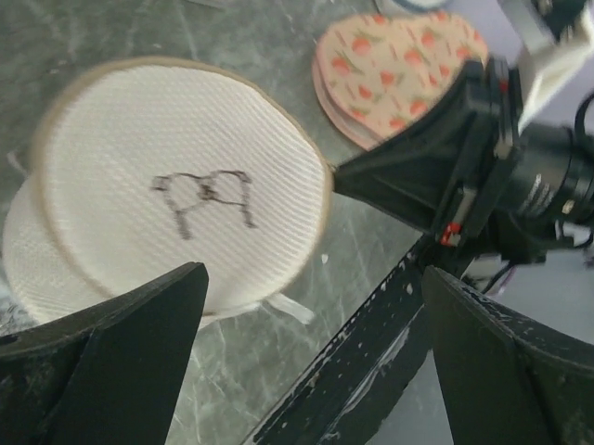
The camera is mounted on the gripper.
<question>Estimate the distance from the camera to point (569, 426). A rough figure will do. Write numbers in words.</question>
<answer>six centimetres</answer>
<question>how far is it point (200, 405) to point (569, 426)
A rough figure will do. Write numbers in words.</question>
<answer>thirty-six centimetres</answer>
<question>Let me know the depth of point (453, 52). A rough figure will do. Write numbers in words.</question>
<answer>fifty-seven centimetres</answer>
<question>How far are point (190, 176) and point (123, 142) from each other? A rough figure will do. Write numbers in words.</question>
<answer>four centimetres</answer>
